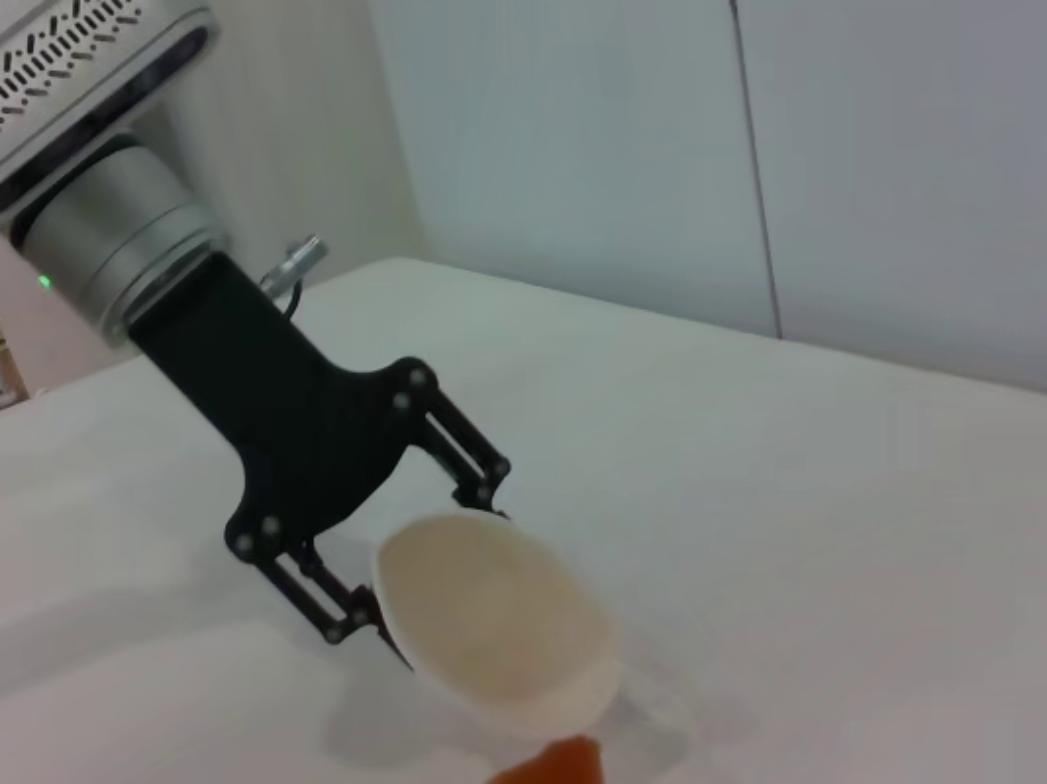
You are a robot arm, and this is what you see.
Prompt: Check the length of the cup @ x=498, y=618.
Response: 8.3 cm

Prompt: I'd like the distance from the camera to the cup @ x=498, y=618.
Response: 37.3 cm

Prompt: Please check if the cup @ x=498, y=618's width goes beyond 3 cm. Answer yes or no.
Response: Yes

